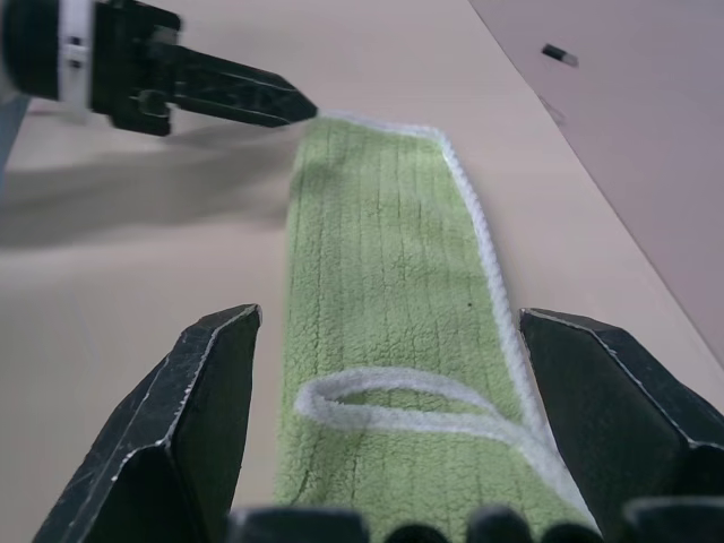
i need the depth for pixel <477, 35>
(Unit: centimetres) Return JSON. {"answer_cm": 44.5}
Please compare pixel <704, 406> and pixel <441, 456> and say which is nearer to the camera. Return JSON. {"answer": "pixel <704, 406>"}
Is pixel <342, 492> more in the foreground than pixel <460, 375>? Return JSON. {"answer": true}
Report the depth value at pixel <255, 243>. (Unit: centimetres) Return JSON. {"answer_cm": 24.8}
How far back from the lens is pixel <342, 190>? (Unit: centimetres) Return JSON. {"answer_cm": 28.1}
